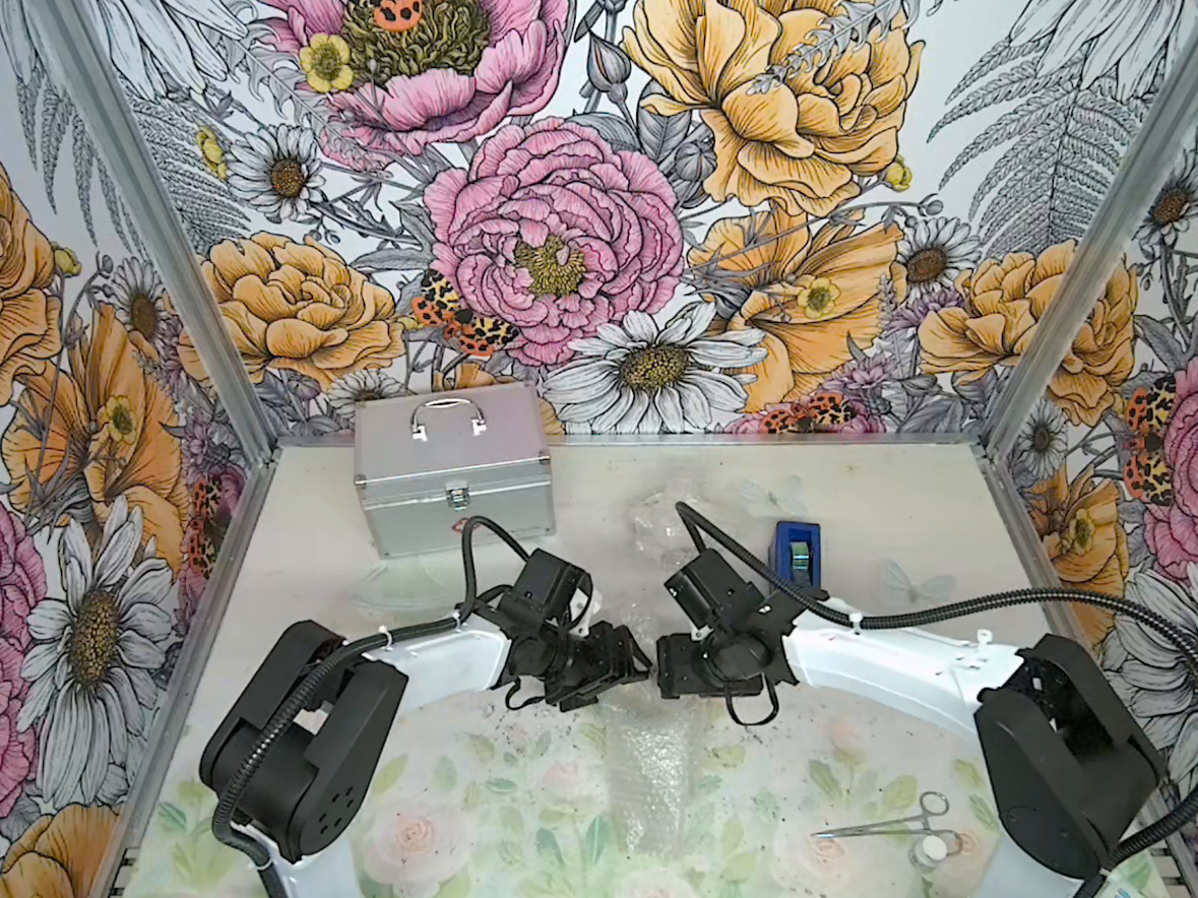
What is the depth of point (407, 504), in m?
1.008
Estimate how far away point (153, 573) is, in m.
0.980
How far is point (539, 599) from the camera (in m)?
0.768
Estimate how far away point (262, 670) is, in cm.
51.8
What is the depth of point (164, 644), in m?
1.009
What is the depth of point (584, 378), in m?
1.184
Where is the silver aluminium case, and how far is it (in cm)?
(425, 465), 99.8 cm
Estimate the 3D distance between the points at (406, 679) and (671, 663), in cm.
36.8
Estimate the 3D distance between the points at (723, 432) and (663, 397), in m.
0.134
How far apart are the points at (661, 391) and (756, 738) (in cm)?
54.9
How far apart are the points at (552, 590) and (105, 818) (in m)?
0.597
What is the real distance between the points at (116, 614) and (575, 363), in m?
0.681
